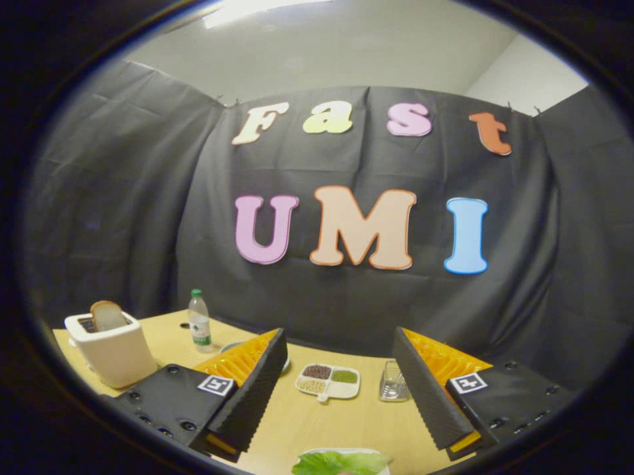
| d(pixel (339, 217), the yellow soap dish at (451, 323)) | Can't see any yellow soap dish |
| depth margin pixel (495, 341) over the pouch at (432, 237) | Not visible |
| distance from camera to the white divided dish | 43.7 cm |
